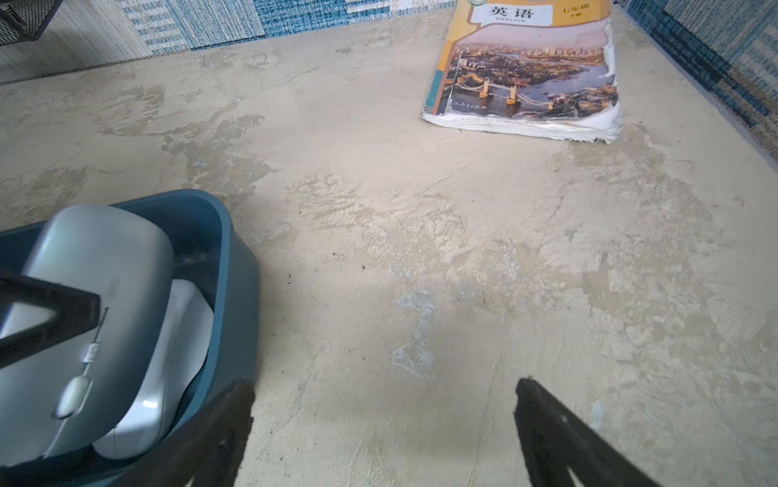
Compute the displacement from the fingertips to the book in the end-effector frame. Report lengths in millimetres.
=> Right by 160 millimetres, up by 109 millimetres, forward by 289 millimetres.
